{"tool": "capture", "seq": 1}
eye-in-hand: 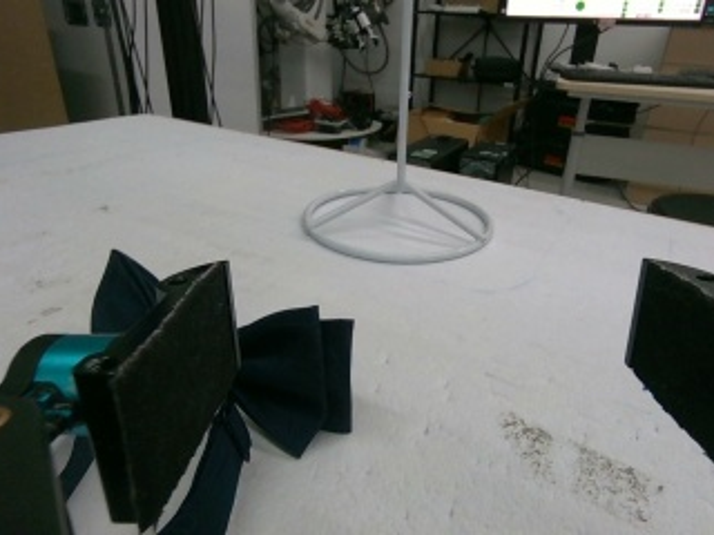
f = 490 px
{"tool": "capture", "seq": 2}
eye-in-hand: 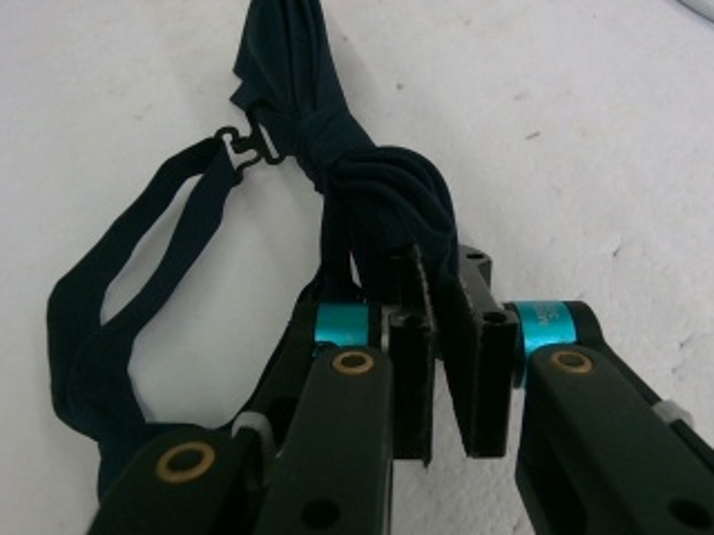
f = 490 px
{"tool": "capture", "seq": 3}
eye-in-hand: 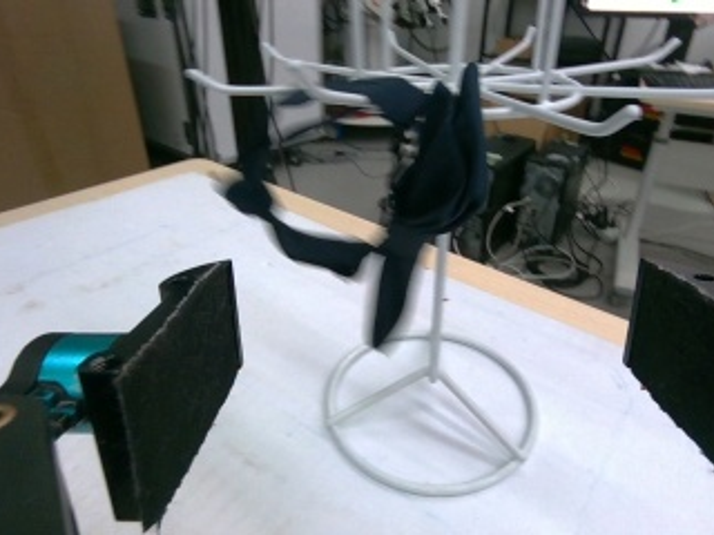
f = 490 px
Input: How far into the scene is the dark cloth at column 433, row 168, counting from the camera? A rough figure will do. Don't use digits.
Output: Eighteen centimetres.
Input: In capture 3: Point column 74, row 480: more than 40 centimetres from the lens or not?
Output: Nope.
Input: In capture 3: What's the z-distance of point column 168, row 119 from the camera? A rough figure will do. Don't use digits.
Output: Two hundred thirty-two centimetres.
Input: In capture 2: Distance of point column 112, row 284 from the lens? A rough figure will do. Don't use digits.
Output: Fourteen centimetres.
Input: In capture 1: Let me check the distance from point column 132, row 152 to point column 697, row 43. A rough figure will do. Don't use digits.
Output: Two hundred seventeen centimetres.
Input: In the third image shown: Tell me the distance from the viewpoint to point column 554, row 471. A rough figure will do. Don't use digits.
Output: Twenty-seven centimetres.
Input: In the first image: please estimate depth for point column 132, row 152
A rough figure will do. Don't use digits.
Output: Fifty-two centimetres.
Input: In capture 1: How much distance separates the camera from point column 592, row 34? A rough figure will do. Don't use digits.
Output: One hundred sixty centimetres.
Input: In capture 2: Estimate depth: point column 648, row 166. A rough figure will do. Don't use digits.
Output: Thirteen centimetres.
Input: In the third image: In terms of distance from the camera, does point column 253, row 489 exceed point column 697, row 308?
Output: Yep.
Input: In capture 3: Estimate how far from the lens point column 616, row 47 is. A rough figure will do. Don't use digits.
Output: Two hundred sixty centimetres.
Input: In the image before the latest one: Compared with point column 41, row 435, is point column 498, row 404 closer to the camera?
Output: Yep.
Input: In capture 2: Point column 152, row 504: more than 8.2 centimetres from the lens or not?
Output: Nope.
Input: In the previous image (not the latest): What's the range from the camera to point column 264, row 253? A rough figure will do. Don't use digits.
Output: Twelve centimetres.
